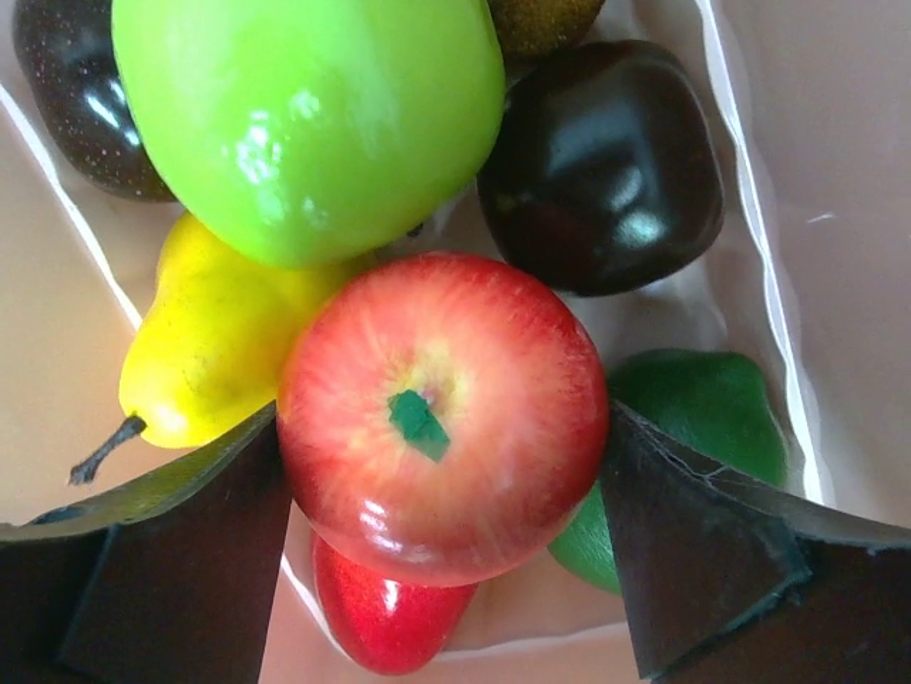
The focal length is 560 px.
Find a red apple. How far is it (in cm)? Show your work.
Location: (444, 395)
Opposite edges: (333, 547), (552, 291)
Apparent size = √((552 − 333)² + (547 − 291)²) = 337 px
Real size ≈ 7.0 cm
Depth = focal length × real size / apparent size = 560 × 7.0 / 337 = 11.6 cm
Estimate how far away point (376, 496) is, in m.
0.11
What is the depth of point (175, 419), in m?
0.13
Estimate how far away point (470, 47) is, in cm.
10.5
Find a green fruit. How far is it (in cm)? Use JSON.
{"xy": [311, 127], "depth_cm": 10.1}
